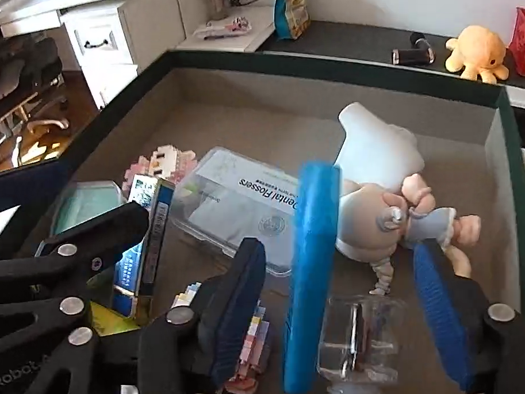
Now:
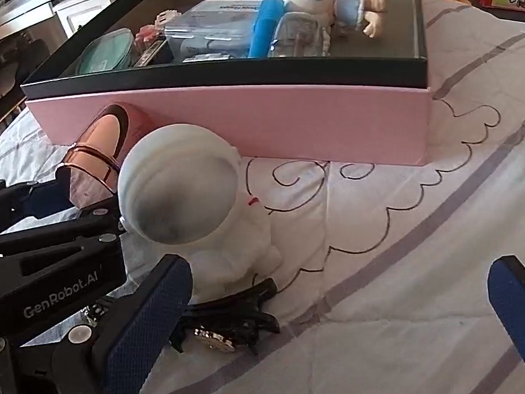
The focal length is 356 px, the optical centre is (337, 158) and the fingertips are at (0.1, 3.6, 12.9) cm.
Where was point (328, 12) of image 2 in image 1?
[397, 238]
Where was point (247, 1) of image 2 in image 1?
[279, 176]
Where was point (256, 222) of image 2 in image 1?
out of view
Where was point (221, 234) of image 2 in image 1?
out of view
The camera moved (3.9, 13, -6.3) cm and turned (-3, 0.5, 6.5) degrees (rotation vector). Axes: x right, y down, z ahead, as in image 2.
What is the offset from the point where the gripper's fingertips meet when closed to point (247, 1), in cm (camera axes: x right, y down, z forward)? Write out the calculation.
In image 1: (279, 176)
Lens distortion: too large to triangulate
Depth ≈ 26.2 cm
Right of the camera ≈ -7.3 cm
Down from the camera ≈ -12.8 cm
Offset = (right, down, depth) − fingertips = (-7.3, -12.8, 26.2) − (0.1, 3.6, 12.9) = (-7.4, -16.4, 13.3) cm
Between the fingers? no
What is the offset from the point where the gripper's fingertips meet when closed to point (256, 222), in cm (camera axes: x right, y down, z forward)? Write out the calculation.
In image 1: out of view, so can't triangulate
Depth ≈ 13.9 cm
Right of the camera ≈ -3.3 cm
Down from the camera ≈ 2.6 cm
Offset = (right, down, depth) − fingertips = (-3.3, 2.6, 13.9) − (0.1, 3.6, 12.9) = (-3.4, -1.0, 1.0) cm
Between the fingers? maybe
